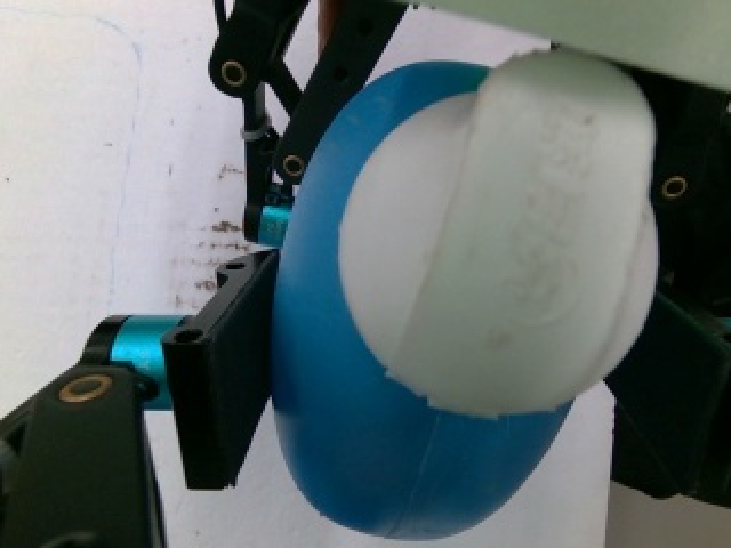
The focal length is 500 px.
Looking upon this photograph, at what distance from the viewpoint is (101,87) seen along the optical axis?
298 millimetres

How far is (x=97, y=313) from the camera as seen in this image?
0.29 m

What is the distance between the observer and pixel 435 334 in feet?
0.21

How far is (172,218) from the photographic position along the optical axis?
0.957 feet

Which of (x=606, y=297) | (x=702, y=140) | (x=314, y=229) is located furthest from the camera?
(x=702, y=140)

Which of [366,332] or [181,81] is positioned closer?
[366,332]

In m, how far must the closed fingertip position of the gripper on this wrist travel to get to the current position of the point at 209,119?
0.23

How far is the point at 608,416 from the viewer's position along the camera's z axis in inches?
10.95

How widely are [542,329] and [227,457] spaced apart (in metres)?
0.05

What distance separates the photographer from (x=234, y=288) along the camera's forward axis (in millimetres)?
90

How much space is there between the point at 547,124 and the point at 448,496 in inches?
2.55

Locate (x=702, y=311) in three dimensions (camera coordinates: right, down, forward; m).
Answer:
(0.057, 0.006, 0.080)

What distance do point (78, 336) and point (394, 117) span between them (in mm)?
272

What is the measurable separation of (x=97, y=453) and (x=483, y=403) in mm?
48

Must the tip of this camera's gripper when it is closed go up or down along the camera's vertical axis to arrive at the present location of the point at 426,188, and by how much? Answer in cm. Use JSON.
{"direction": "up", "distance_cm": 1.9}

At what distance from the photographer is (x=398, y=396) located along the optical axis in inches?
3.10

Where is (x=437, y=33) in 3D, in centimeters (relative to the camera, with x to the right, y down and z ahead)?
(4.4, -14.7, 29.9)

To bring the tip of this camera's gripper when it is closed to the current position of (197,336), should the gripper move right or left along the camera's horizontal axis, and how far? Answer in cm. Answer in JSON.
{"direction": "left", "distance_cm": 4.2}

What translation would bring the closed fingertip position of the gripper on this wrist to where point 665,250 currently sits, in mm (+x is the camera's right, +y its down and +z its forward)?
(236, -28, 287)

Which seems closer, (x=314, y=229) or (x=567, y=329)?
(x=567, y=329)

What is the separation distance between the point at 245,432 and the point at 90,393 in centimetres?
2.8

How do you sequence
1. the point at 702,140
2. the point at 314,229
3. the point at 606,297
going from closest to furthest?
1. the point at 606,297
2. the point at 314,229
3. the point at 702,140

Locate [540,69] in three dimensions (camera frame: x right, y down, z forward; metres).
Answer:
(0.021, -0.025, 0.059)

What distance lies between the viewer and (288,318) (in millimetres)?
88

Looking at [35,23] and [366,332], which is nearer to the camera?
[366,332]

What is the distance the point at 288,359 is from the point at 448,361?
0.03 m

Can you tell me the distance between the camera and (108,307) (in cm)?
28.9
